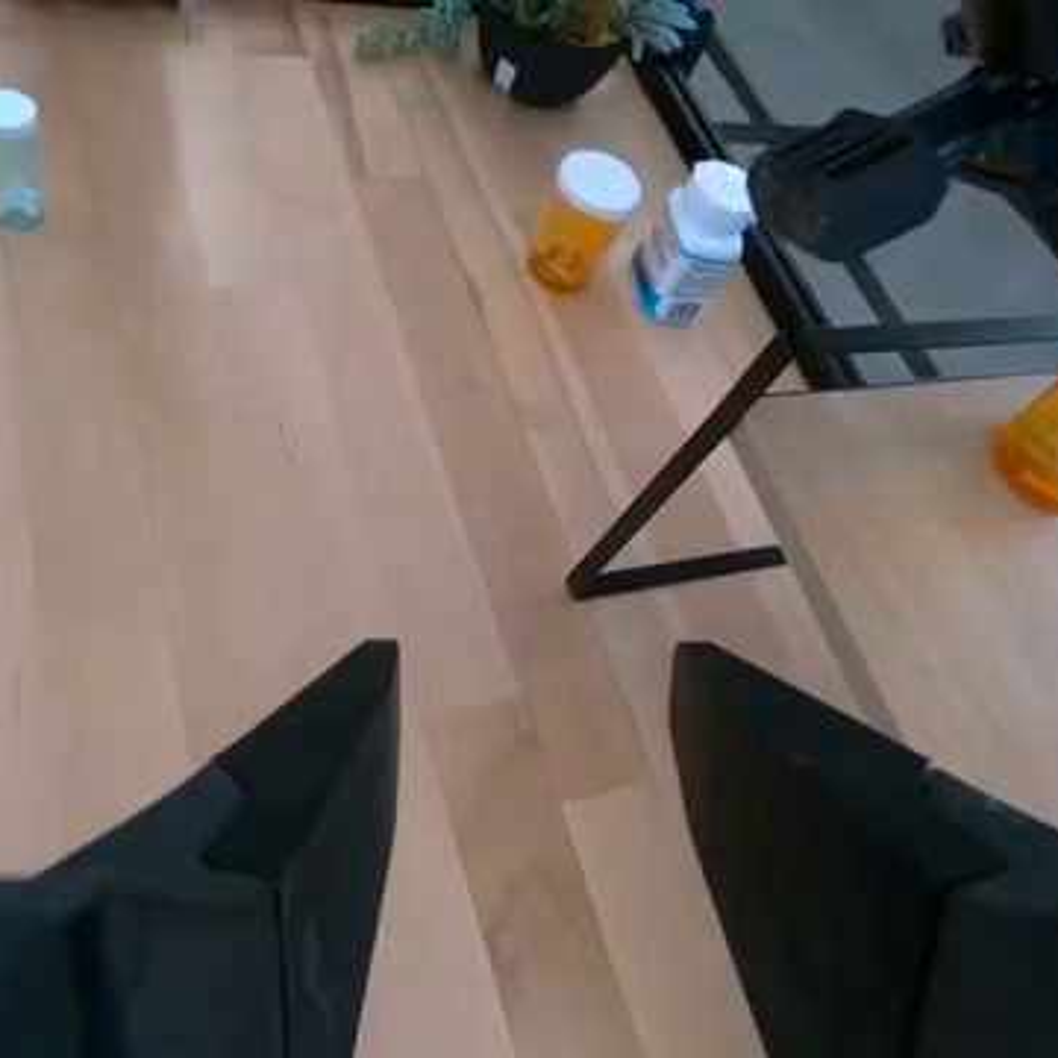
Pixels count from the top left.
### Give me the width of the small white bottle at 689,254, please. I need it in cm. Roughly is fine. Say it as you would aloud.
five centimetres

### How much distance separates the camera from the potted plant? I need it in cm. Roughly is fine. Say it as you would aloud.
fifty-nine centimetres

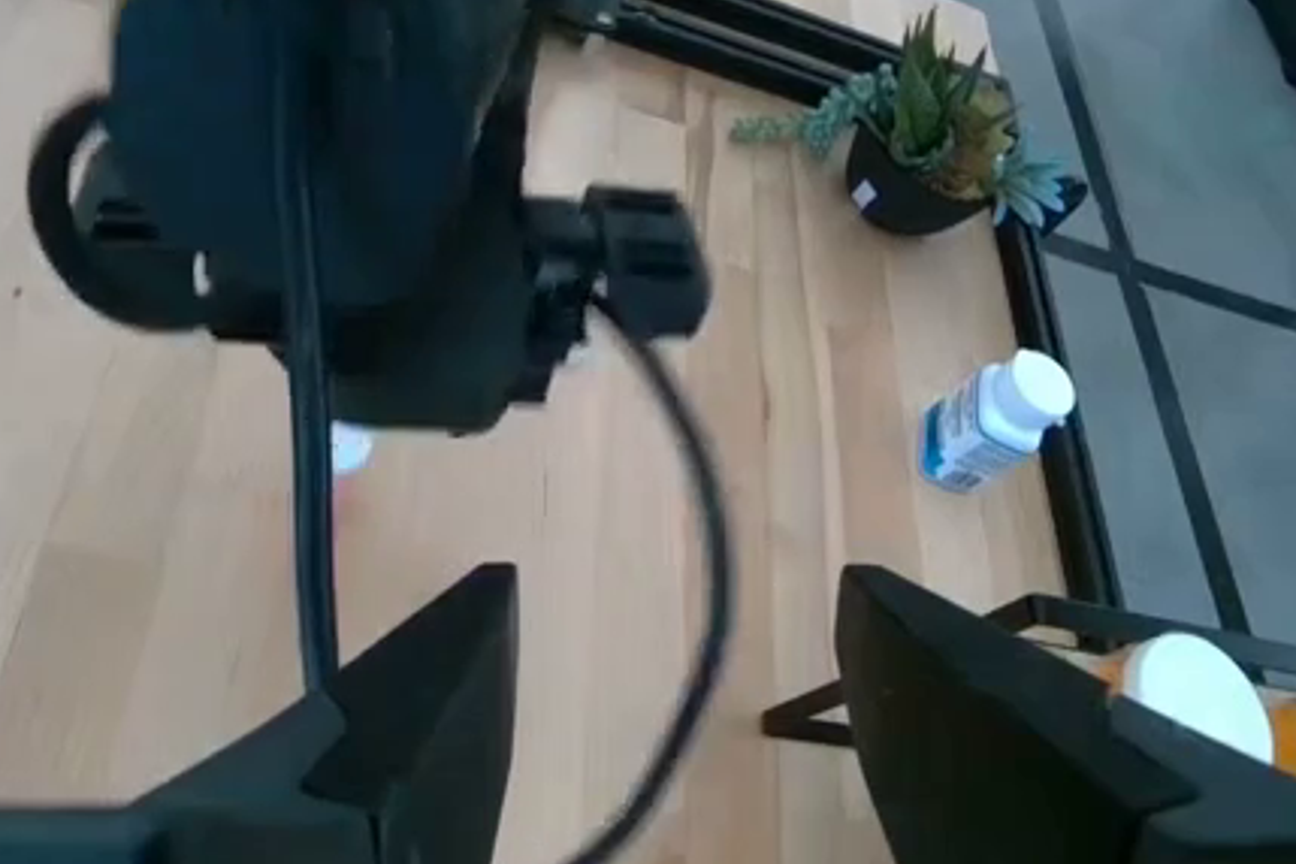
### Give me the width of the white bottle at 986,424, please. I need it in cm. Roughly is fine. Say it as you would aloud.
five centimetres

### How much distance separates the camera from the white bottle at 986,424? I need it in cm. Roughly is fine. Say it as you would aloud.
fifty-two centimetres

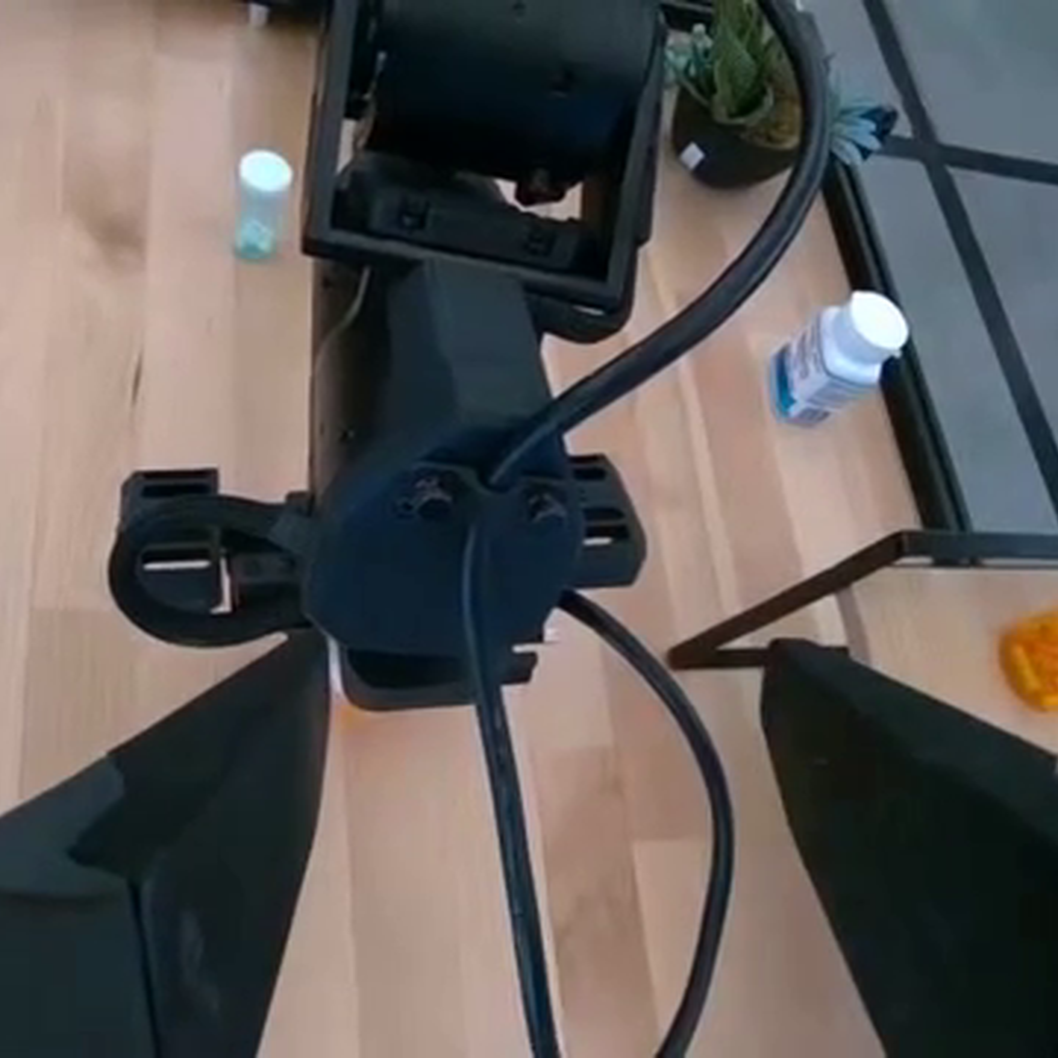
### How much distance separates the camera from the white bottle at 827,365? I need it in cm. Roughly is fine. Say it as you would aloud.
fifty-seven centimetres

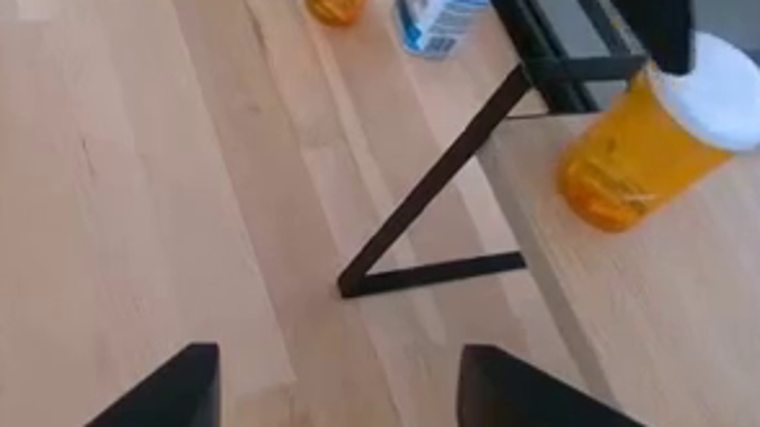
### How much distance separates the camera from the orange bottle at 691,117? I need it in cm. Roughly is fine. Say it as you would aloud.
twenty-seven centimetres

